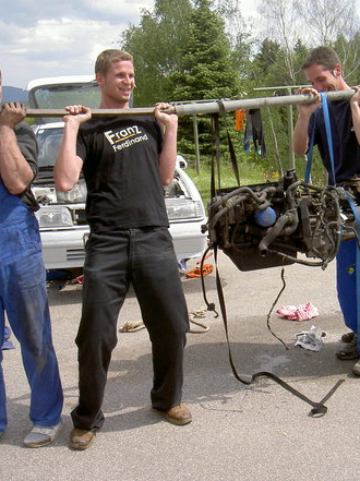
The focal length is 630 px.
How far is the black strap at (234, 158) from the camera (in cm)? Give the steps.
Opposite edges: (228, 131), (239, 186)
True size ≈ 34.9 cm
Size in the image = √((239 − 228)² + (186 − 131)²) = 56 px
Distance from the camera = focal length × true size ÷ size in the image = 630 × 34.9 ÷ 56 = 392.6 cm
